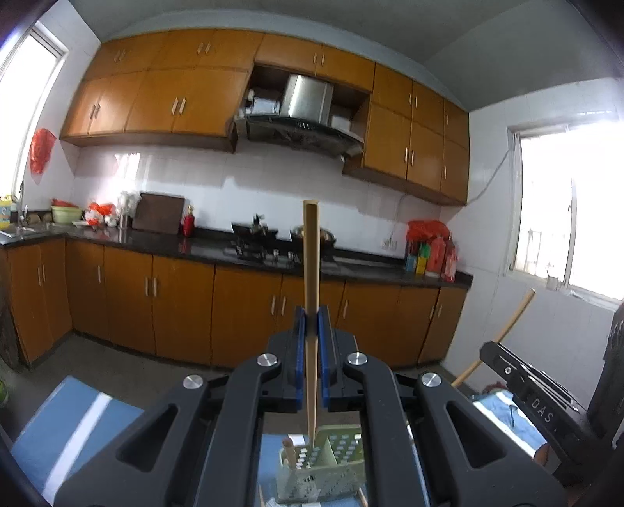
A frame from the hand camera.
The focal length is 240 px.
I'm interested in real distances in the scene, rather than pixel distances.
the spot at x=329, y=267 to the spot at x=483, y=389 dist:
1.6 m
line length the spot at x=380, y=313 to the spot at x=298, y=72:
1.8 m
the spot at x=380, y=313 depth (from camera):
1.5 m
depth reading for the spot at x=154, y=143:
1.4 m
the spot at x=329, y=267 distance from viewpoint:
1.5 m
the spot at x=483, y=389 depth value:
1.3 m
